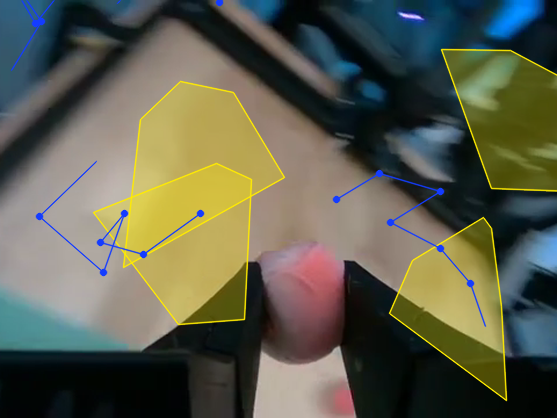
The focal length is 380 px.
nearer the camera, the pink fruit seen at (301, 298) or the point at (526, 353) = The pink fruit seen at (301, 298)
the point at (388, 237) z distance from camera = 23.3 in
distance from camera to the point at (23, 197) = 10.9 in
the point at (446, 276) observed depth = 25.6 in
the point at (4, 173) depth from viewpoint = 10.6 in
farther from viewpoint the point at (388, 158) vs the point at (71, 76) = The point at (388, 158)
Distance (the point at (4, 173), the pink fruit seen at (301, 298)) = 10.9 in
